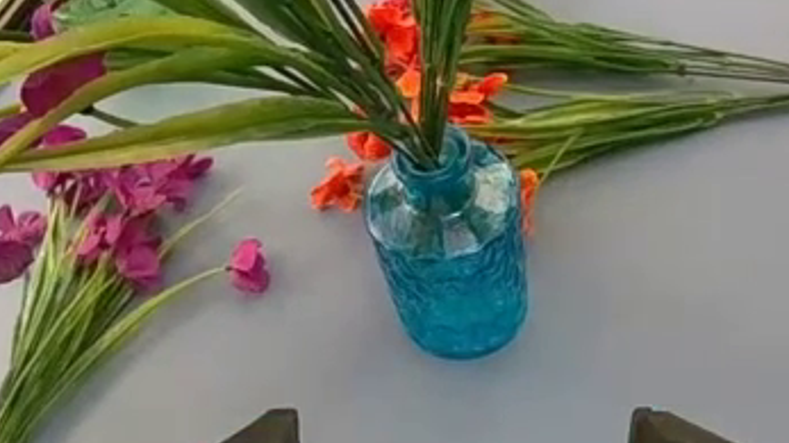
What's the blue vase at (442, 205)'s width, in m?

0.057 m

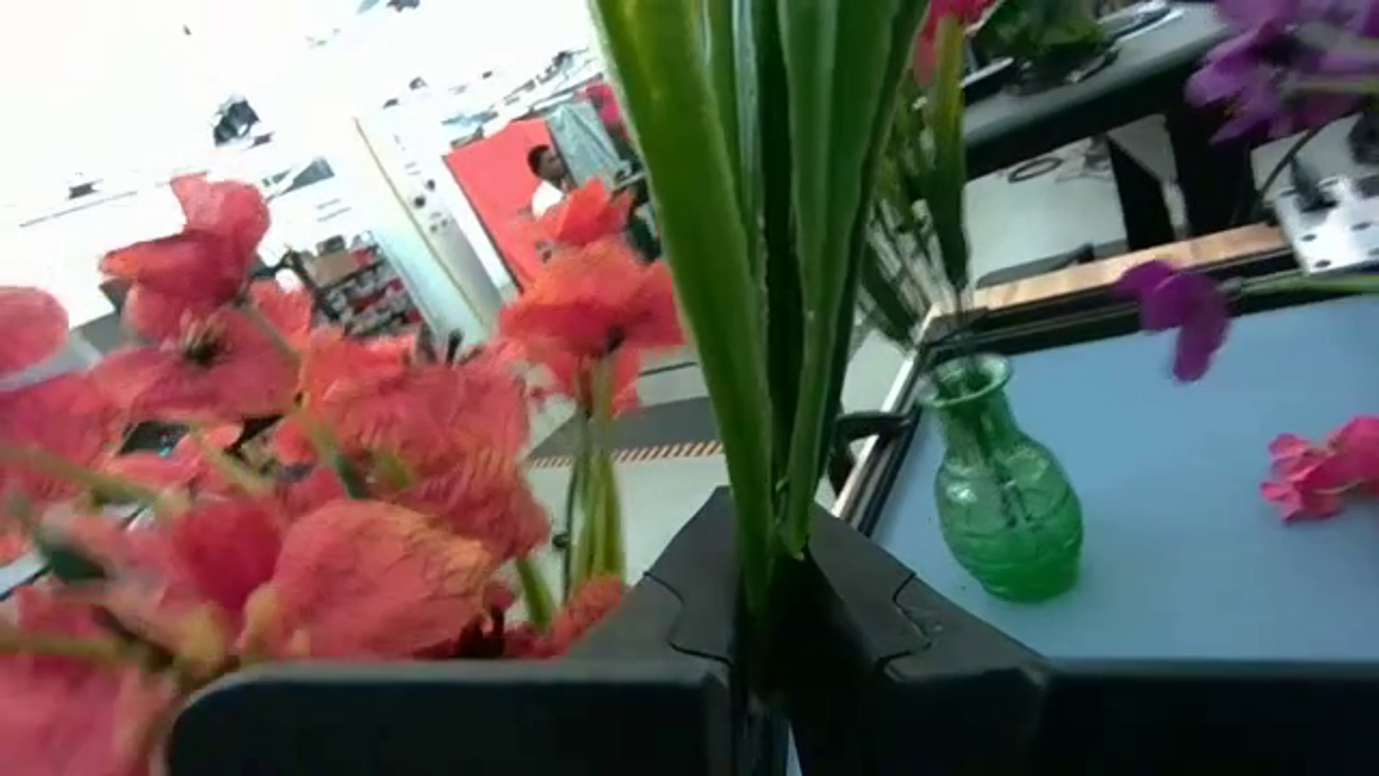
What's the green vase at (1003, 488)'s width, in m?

0.068 m

